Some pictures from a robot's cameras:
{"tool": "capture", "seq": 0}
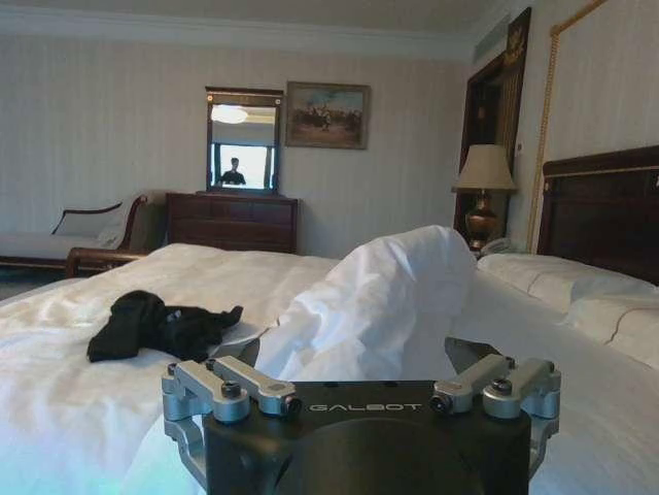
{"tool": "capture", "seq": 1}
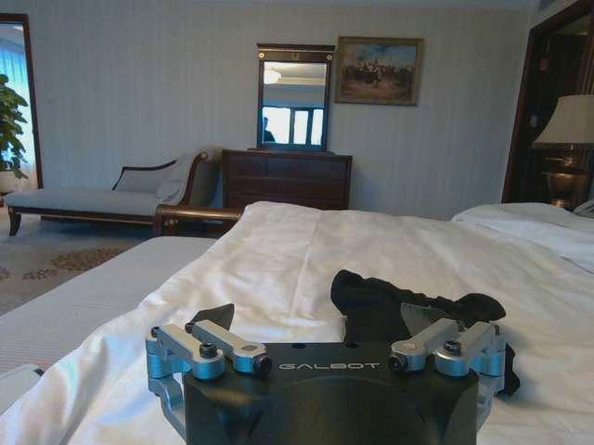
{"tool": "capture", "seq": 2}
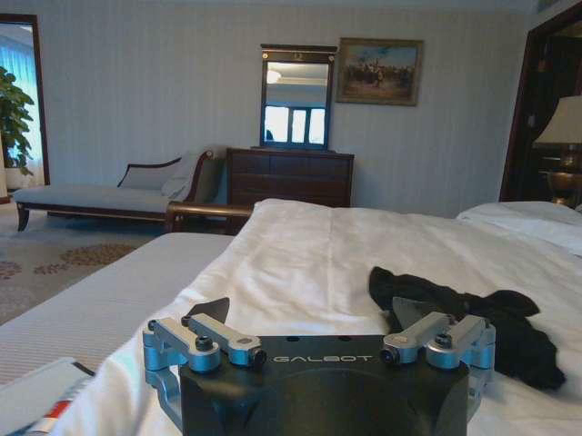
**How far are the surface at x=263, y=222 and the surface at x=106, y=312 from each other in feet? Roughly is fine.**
2

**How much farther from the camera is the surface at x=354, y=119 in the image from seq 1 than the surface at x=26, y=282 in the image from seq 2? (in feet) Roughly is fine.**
5

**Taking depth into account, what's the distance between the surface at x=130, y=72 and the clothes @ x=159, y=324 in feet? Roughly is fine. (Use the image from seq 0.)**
13

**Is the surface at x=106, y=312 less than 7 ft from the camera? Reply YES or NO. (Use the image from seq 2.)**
YES

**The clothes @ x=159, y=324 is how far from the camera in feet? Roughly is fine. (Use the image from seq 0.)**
3

